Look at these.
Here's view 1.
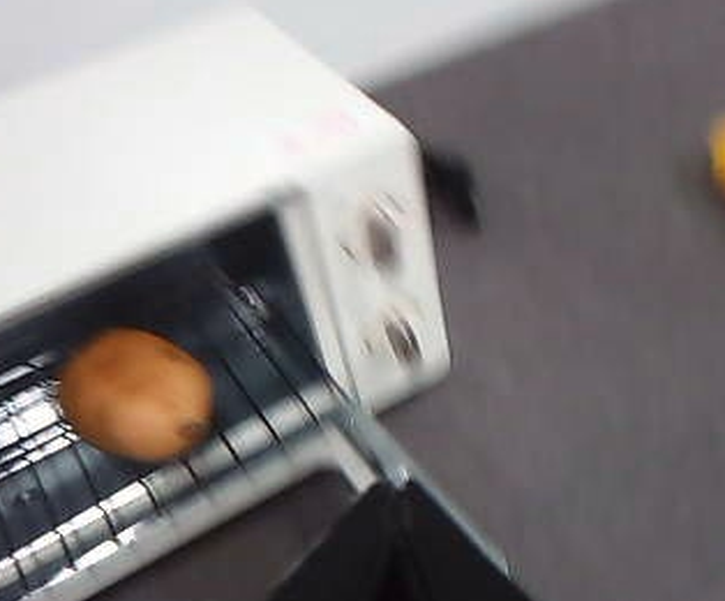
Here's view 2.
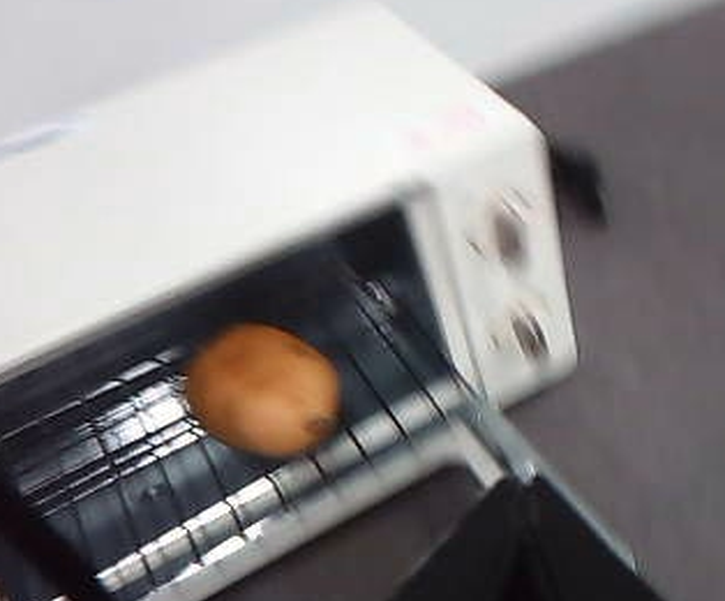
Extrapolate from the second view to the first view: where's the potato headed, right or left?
left
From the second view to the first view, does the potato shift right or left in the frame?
left
